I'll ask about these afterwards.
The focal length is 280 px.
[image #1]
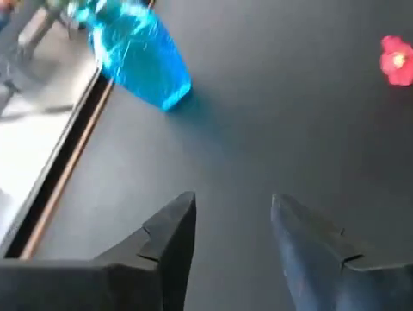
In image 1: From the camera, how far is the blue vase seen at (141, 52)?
261 millimetres.
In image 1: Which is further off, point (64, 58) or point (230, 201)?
Point (64, 58).
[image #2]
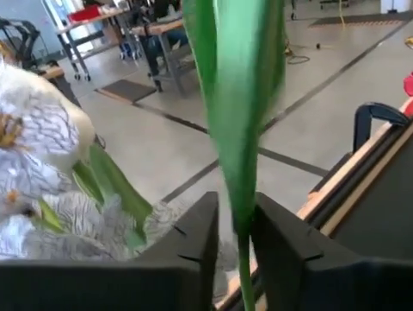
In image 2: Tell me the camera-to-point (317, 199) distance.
423 millimetres.
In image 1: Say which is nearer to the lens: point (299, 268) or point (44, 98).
Point (299, 268).
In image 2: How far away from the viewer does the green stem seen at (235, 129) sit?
84 millimetres.
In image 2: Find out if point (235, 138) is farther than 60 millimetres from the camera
Yes.
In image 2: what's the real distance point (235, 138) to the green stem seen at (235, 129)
3 millimetres.
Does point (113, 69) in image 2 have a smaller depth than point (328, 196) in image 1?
No.
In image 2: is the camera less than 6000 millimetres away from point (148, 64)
Yes.
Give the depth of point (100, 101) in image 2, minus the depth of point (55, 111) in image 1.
1676 millimetres.
